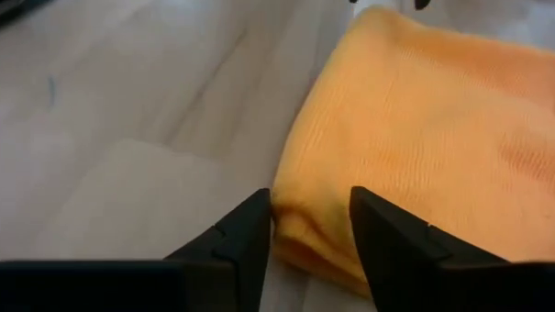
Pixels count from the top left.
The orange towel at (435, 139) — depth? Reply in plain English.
Along the camera's viewing axis, the orange towel at (435, 139) is 0.155 meters out.
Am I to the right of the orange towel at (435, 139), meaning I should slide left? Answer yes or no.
no
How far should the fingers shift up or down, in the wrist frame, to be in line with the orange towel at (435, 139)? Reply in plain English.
Looking through the wrist camera, the vertical separation between the gripper's forward line and the orange towel at (435, 139) is 0.006 meters up.
